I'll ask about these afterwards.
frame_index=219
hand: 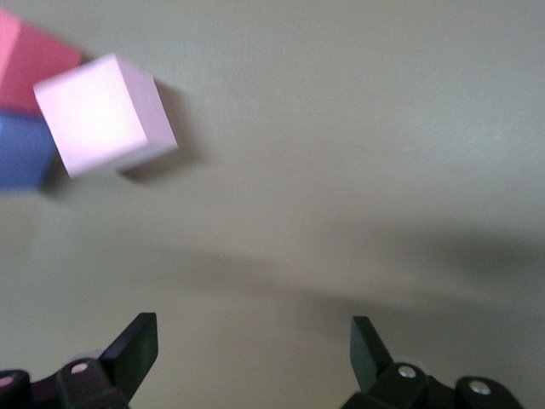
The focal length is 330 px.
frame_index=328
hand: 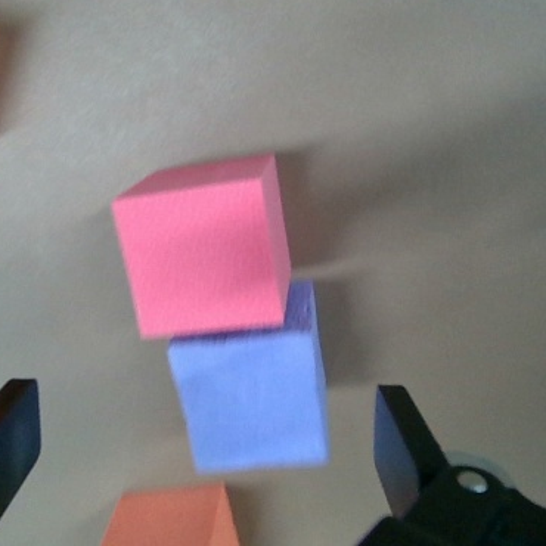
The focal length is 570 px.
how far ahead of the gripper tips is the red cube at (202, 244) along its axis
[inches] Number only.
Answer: 2.5
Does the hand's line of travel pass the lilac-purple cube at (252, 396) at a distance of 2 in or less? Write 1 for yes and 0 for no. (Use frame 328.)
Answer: 1
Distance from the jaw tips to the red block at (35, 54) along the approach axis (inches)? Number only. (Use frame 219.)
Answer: 3.5
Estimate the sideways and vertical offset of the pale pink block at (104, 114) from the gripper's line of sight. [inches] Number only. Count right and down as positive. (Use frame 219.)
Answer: [-4.2, -4.7]
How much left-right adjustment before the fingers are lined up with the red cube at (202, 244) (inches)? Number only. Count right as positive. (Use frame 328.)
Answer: -0.2
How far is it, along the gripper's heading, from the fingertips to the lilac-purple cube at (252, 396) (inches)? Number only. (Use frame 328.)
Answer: 2.9
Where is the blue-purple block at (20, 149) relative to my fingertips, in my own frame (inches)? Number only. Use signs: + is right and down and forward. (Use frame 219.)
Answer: [-7.5, -3.9, 4.1]
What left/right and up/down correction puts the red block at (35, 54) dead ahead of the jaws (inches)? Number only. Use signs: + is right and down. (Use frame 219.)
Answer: [-6.5, -6.6]
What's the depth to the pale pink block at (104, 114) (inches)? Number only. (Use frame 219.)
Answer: 8.8
